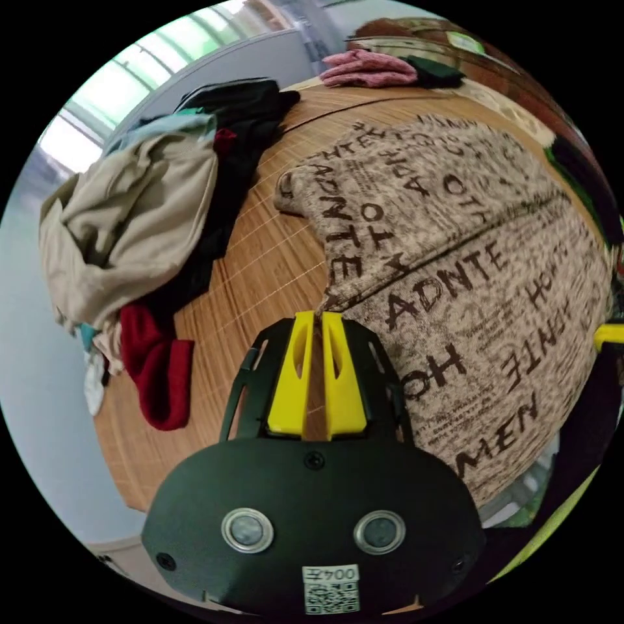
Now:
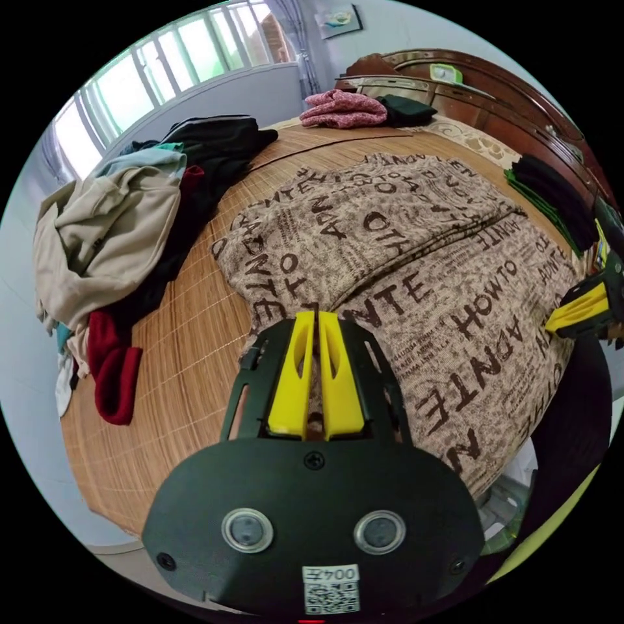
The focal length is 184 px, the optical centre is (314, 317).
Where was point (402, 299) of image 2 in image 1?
[487, 266]
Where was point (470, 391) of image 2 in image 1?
[535, 358]
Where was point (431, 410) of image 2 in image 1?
[510, 372]
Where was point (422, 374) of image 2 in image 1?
[505, 337]
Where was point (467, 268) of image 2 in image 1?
[533, 244]
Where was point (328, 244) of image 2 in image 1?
[413, 200]
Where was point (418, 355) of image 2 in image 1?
[502, 320]
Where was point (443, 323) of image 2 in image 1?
[519, 293]
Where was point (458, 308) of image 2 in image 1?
[529, 281]
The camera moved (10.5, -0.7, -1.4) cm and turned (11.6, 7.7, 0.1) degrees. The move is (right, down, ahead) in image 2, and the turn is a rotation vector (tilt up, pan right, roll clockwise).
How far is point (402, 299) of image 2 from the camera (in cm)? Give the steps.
Match in image 1: (487, 266)
Lens distortion: too large to triangulate
Depth ≈ 26.4 cm
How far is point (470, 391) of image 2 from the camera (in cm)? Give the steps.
Match in image 1: (535, 358)
Lens distortion: too large to triangulate
Depth ≈ 18.6 cm
